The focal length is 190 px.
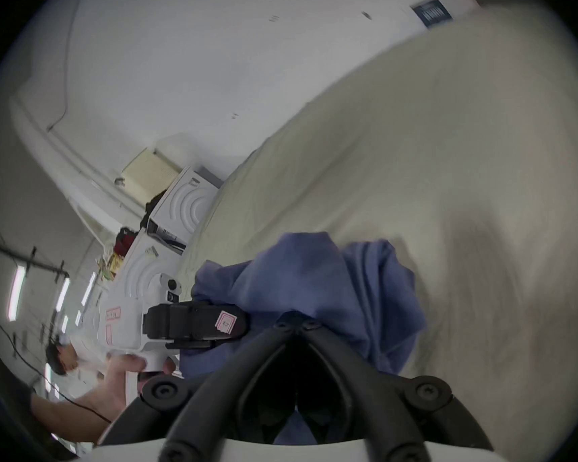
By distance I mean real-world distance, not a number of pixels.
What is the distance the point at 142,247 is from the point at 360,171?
133.1 centimetres

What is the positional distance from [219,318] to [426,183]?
0.22 m

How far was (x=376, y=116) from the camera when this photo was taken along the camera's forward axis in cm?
23.8

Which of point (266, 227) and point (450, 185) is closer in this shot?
point (450, 185)

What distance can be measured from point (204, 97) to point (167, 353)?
4.508ft

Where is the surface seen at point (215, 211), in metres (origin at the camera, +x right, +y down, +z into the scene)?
(-0.362, -0.095, 0.891)

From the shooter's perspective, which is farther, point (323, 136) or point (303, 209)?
point (323, 136)

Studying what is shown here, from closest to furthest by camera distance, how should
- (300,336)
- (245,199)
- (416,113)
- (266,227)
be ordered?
(300,336) < (416,113) < (266,227) < (245,199)

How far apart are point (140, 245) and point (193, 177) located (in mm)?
684

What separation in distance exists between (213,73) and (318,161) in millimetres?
1118

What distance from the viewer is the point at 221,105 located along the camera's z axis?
1026 mm

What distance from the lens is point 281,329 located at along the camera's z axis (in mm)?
87

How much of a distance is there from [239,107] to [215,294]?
3.982 feet

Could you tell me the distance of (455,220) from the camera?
9.5cm

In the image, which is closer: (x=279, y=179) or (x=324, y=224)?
(x=324, y=224)

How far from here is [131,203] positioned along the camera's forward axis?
1676 mm

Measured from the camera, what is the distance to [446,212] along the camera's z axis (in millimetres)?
103

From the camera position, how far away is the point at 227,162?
4.734ft

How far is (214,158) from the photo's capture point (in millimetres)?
1438

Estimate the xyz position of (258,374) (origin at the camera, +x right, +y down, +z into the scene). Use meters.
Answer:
(-0.012, 0.052, 0.057)

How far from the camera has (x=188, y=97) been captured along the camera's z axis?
98.9 centimetres

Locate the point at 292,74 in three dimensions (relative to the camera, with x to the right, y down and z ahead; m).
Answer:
(0.009, -0.826, 0.794)

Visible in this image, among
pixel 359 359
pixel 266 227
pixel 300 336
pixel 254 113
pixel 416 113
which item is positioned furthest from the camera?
pixel 254 113
